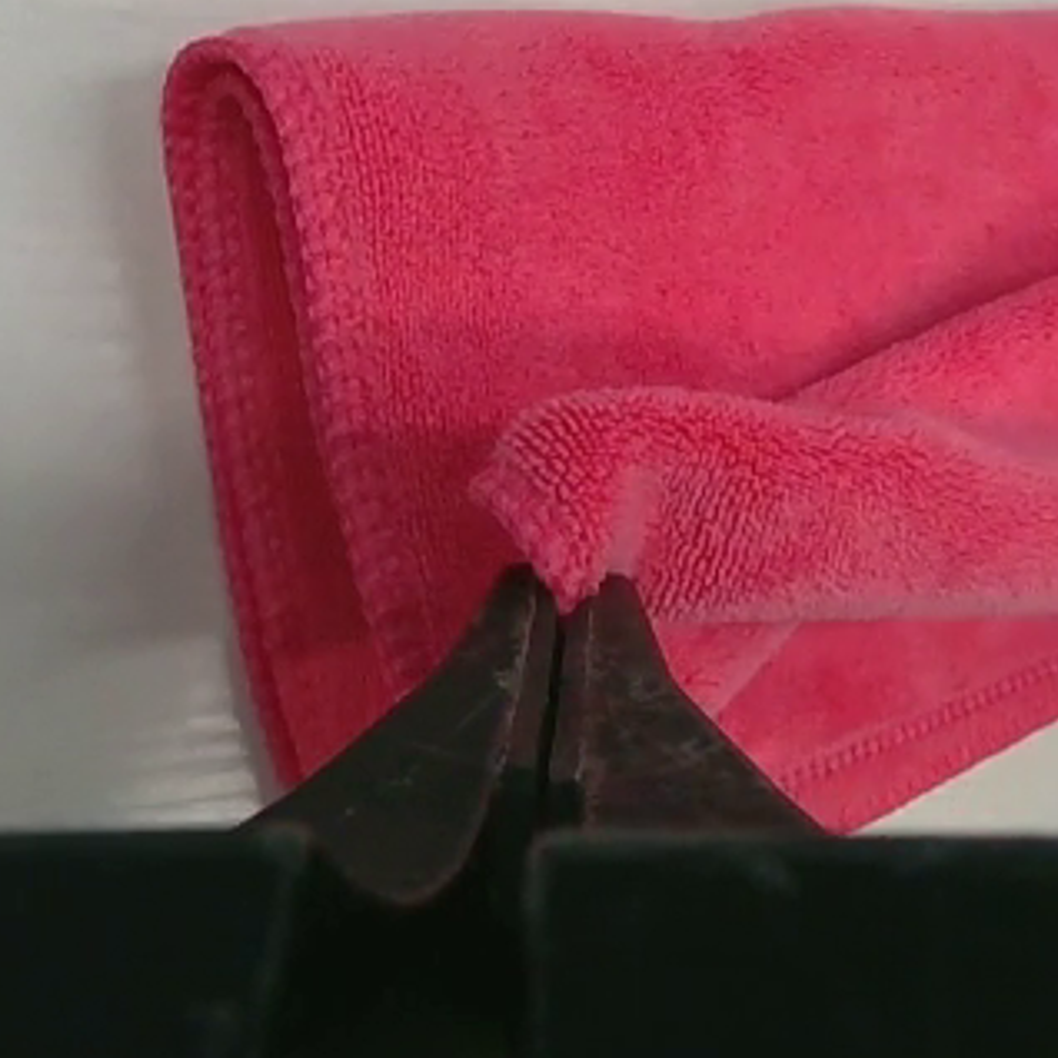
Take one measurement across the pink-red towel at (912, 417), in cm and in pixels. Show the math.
True size ≈ 14.3 cm
Opposite edges: (904, 15), (920, 790)
Size in the image = √((920 − 904)² + (790 − 15)²) = 775 px
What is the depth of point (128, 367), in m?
0.174
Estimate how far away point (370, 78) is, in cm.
16.8
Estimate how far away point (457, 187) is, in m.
0.173
